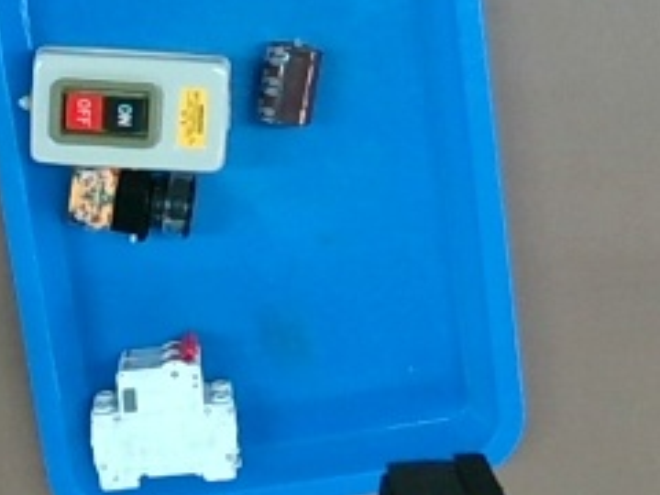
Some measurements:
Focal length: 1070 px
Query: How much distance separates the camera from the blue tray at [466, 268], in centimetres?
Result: 58.4 cm
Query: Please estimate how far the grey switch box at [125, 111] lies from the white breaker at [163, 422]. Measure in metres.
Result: 0.170 m
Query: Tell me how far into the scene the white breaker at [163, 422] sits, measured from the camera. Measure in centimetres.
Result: 56.5 cm
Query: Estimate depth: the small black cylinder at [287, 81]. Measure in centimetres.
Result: 55.4 cm
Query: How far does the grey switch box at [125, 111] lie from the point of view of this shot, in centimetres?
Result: 52.8 cm
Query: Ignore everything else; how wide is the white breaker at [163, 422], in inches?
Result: 3.0 in
